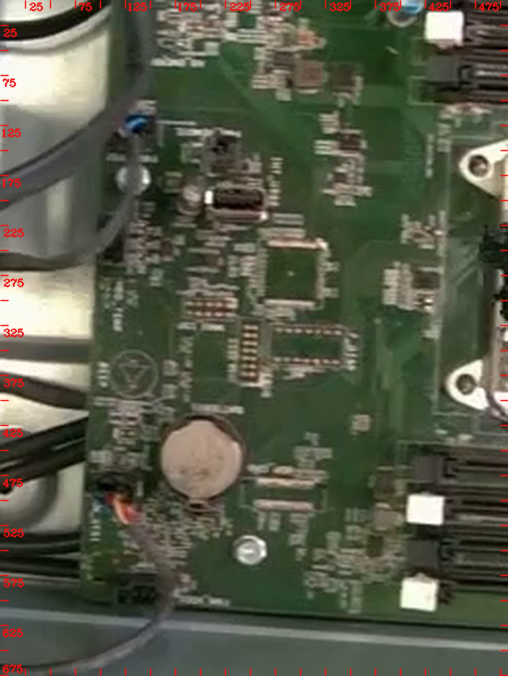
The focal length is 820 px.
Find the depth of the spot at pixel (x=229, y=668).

18.8 centimeters

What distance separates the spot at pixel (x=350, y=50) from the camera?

21.3 centimeters

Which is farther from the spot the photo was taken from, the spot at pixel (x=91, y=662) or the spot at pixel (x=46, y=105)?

the spot at pixel (x=46, y=105)

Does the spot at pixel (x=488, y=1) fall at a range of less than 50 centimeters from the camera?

yep

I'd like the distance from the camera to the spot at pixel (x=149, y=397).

21.3 centimeters

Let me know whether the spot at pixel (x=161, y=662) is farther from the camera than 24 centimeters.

nope

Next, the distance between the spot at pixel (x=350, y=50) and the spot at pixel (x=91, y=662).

16.2 centimeters

